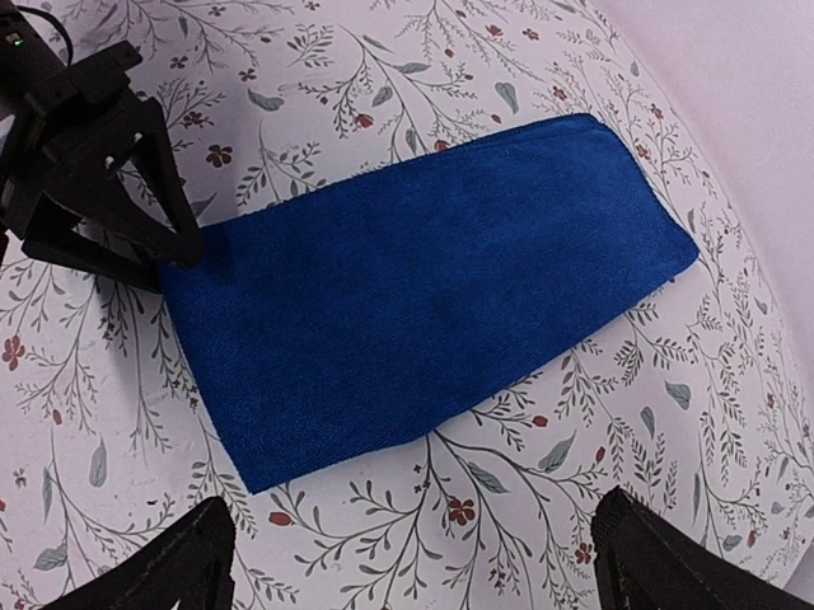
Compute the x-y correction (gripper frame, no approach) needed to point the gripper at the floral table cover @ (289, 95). Left by 0.078 m; up by 0.101 m.
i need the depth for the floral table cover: Approx. 0.253 m.
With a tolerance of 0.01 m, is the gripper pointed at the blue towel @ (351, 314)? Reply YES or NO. NO.
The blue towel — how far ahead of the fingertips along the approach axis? Approx. 0.132 m.
